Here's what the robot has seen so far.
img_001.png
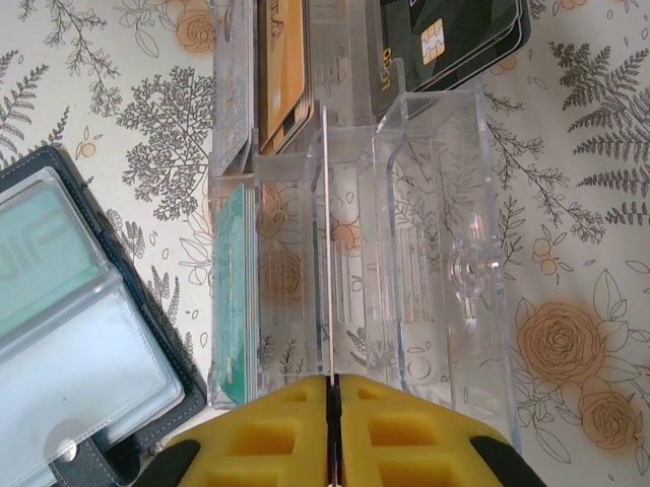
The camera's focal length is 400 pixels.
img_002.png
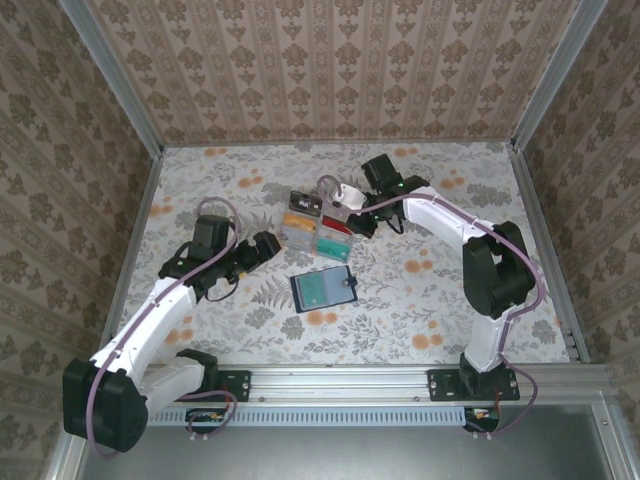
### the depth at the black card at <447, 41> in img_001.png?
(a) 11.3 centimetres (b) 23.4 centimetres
a

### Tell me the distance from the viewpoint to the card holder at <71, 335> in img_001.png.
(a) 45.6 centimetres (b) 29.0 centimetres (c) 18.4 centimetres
c

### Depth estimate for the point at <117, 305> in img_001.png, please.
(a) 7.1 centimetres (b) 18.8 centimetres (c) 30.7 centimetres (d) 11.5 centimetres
b

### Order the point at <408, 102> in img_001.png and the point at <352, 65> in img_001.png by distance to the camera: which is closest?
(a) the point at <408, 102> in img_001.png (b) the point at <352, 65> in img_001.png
a

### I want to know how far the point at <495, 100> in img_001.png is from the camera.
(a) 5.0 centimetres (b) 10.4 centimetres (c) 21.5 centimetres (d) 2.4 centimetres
c

